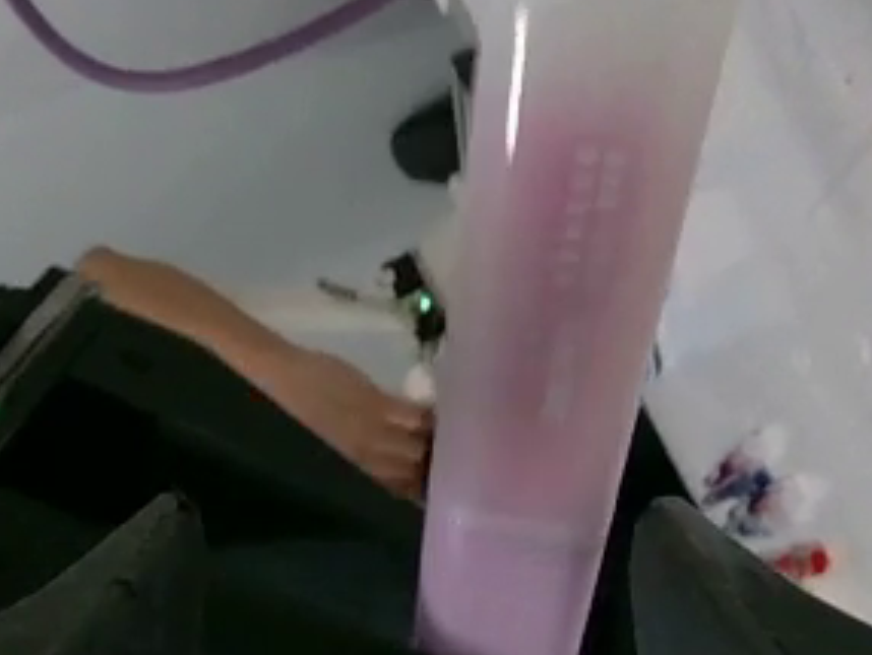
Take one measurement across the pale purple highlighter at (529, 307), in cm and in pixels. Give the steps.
Real span ≈ 2.3 cm
Edges: (452, 294), (654, 329)
Span in the image = √((654 - 452)² + (329 - 294)²) = 205 px
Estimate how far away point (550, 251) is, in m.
0.127
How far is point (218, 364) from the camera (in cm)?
19.4
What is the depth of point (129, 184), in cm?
140.5
